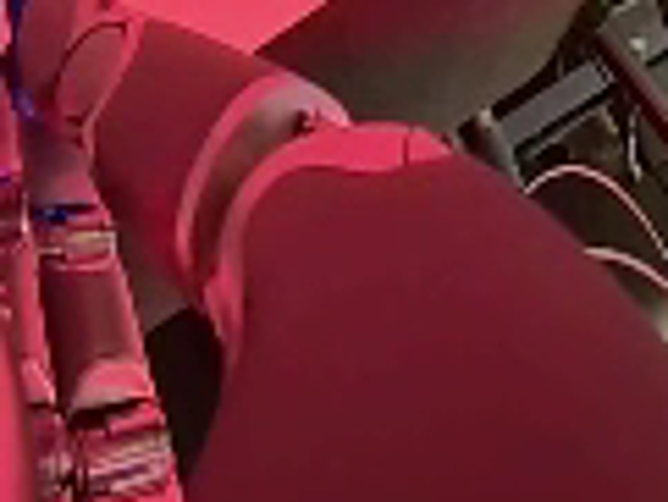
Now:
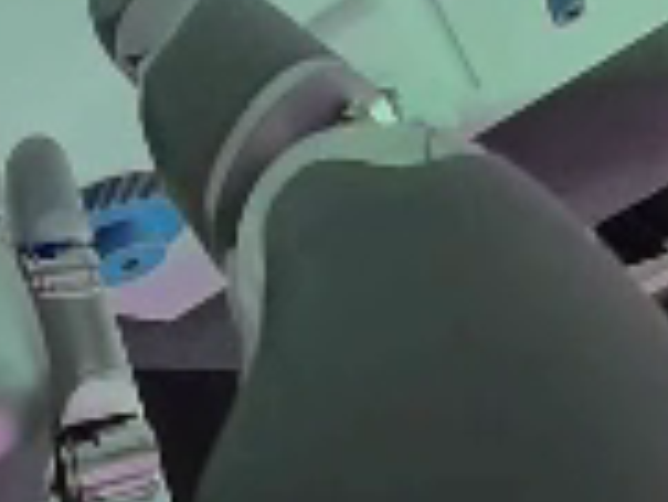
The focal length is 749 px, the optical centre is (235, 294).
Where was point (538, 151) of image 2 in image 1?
hidden
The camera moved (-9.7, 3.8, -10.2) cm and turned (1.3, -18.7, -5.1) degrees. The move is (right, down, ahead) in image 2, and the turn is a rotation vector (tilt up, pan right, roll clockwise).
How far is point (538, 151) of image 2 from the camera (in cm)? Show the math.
Match in image 1: hidden, so can't triangulate
Estimated depth ≈ 45.4 cm
